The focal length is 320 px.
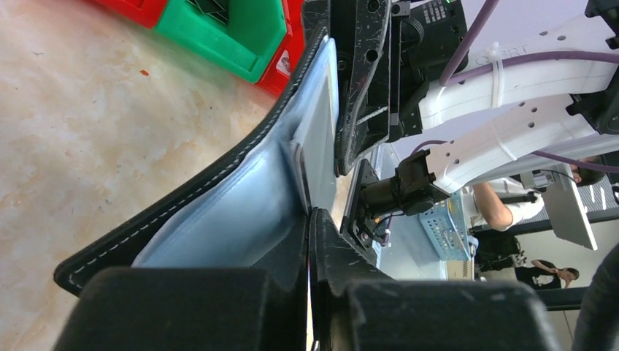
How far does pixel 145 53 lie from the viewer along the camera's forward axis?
0.902 ft

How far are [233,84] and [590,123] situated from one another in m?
0.41

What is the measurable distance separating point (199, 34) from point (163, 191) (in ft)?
0.47

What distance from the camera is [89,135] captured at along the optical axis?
217mm

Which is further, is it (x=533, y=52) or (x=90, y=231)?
(x=533, y=52)

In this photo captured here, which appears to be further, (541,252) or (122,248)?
(541,252)

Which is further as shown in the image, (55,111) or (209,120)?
(209,120)

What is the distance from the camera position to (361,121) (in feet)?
0.70

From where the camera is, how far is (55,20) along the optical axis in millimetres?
219

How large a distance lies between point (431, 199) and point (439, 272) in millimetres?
535

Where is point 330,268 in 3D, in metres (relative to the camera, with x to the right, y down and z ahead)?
(0.004, 0.023, 0.079)

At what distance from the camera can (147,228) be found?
86mm

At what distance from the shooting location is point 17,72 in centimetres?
19.2

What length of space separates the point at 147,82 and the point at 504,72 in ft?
1.11

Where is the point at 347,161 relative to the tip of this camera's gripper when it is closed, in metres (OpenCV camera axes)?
(0.019, -0.027, 0.040)

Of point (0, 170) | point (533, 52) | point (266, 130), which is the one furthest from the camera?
point (533, 52)

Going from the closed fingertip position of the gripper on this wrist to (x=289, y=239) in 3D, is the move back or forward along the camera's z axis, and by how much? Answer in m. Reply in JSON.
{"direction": "back", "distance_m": 0.044}

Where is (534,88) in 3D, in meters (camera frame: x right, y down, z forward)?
(0.228, -0.090, 0.323)

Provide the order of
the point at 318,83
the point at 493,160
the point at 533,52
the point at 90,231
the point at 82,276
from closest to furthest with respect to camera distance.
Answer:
the point at 82,276, the point at 318,83, the point at 90,231, the point at 533,52, the point at 493,160

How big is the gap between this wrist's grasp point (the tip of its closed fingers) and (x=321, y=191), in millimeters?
12

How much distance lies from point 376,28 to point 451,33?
109 mm

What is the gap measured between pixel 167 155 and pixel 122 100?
53 mm

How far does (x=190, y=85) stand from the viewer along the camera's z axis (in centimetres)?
31.0

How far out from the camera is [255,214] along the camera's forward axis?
0.362ft

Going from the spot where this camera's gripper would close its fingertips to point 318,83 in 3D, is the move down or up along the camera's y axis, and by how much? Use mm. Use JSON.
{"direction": "up", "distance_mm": 59}

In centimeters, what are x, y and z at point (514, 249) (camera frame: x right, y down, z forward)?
(263.2, 97.7, 412.3)

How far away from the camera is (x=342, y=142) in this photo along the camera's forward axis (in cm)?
18.5
